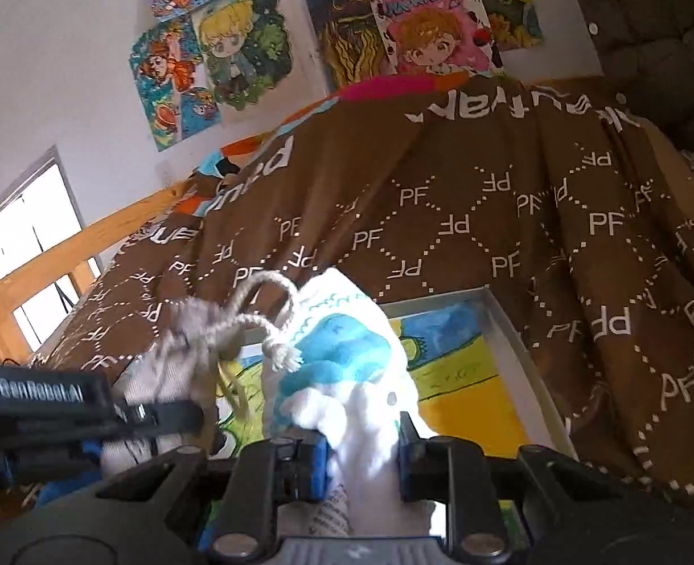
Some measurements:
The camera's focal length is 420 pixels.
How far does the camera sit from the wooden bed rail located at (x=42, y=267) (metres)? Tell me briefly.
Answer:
The distance from the camera to the wooden bed rail located at (x=42, y=267) is 0.574 metres.
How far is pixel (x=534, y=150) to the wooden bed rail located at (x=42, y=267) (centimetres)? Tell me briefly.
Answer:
distance from pixel (x=534, y=150) to the wooden bed rail located at (x=42, y=267) is roughly 74.5 centimetres
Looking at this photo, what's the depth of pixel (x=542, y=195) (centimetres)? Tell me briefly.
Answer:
The distance between the lens and pixel (x=542, y=195) is 39.3 centimetres.
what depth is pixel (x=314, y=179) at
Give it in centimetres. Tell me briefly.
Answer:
Seen from the camera, pixel (x=314, y=179) lies at a depth of 52.9 centimetres.
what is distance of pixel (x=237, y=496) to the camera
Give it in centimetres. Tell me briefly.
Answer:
Looking through the camera, pixel (x=237, y=496) is about 6.8 centimetres away.
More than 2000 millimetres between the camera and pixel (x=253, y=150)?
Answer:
no
